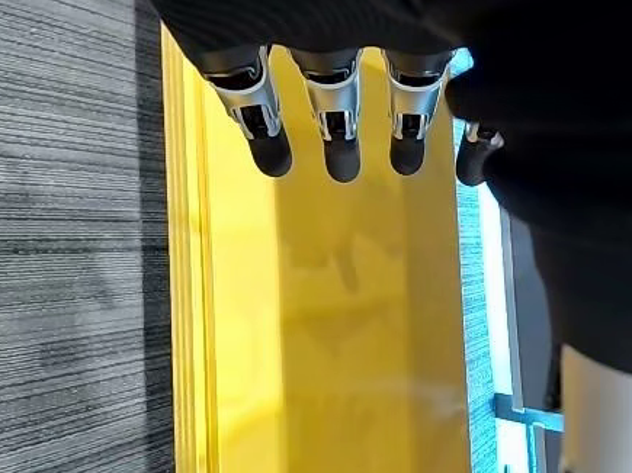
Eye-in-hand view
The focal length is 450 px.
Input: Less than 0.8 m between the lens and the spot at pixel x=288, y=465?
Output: Yes.
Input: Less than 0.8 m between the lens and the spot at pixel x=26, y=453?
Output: Yes.
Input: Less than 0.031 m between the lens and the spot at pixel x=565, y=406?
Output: No.
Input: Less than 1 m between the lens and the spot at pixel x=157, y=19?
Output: Yes.
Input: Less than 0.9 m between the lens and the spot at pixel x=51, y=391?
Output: Yes.
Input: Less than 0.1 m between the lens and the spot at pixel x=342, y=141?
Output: No.
